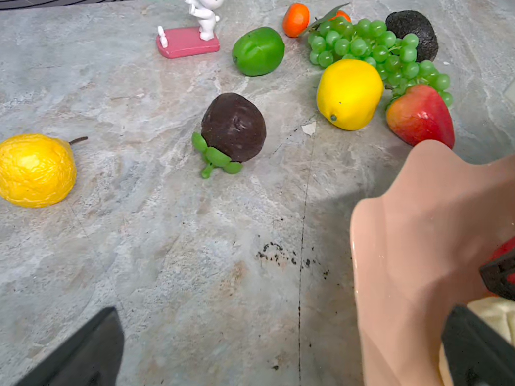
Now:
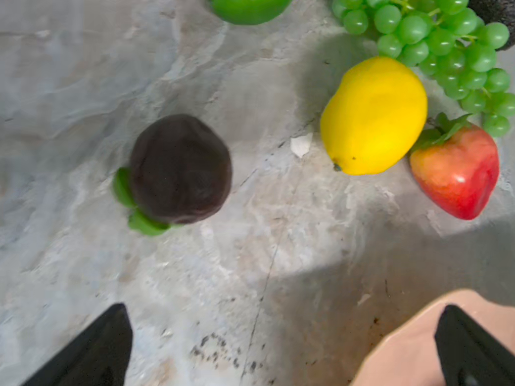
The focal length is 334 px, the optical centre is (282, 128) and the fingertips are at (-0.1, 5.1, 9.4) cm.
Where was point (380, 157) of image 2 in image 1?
[359, 103]
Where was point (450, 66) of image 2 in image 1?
[392, 65]
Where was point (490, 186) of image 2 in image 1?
[447, 119]
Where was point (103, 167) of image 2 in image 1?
[181, 152]
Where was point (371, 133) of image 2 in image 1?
[346, 88]
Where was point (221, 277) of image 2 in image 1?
[270, 206]
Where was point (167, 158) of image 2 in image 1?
[225, 113]
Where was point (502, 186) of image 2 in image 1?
[467, 135]
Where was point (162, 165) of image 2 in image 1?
[222, 117]
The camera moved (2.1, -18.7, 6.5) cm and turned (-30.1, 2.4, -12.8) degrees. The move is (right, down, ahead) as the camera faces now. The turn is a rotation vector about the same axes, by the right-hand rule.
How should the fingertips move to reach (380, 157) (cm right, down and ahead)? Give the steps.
Match in image 1: (359, 103)
Lens distortion: small
Corrected for the turn = (359, 103) rotated by (30.1, -2.4, 12.8) degrees = (384, -76)
Disparity in y = -76 - 157 = -233 px
Pixels from centre = -76 - 128 = -204 px
Depth = (focal length * move down - pixels from centre * move ahead) / disparity = (334 * (-18.7) - (-204) * 6.5) / (-233) = (-6245.8 - (-1326)) / (-233) = -4919.8 / (-233) = 21.1 cm
Right of the camera = (x - centre x) * depth / focal length = (380 - 282) * 21.1 / 334 = 6.2 cm
Down from the camera = (y - centre y) * depth / focal length = (157 - 128) * 21.1 / 334 = 1.8 cm
From the fingertips = (right, down, depth) - fingertips = (6.2, 1.8, 21.1) - (-0.1, 5.1, 9.4) = (6.3, -3.3, 11.7) cm
Between the fingers? no
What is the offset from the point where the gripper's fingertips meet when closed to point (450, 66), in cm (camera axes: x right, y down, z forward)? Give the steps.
Match in image 1: (392, 65)
Lens distortion: small
Corrected for the turn = (392, 65) rotated by (30.1, -2.4, 12.8) degrees = (440, -119)
Disparity in y = -119 - 66 = -185 px
Pixels from centre = -119 - 128 = -247 px
Depth = (focal length * move down - pixels from centre * move ahead) / disparity = (334 * (-18.7) - (-247) * 6.5) / (-185) = (-6245.8 - (-1605.5)) / (-185) = -4640.3 / (-185) = 25.1 cm
Right of the camera ~ 12.7 cm
Down from the camera ~ -4.4 cm
From the fingertips = (right, down, depth) - fingertips = (12.7, -4.4, 25.1) - (-0.1, 5.1, 9.4) = (12.8, -9.5, 15.7) cm
Between the fingers? no
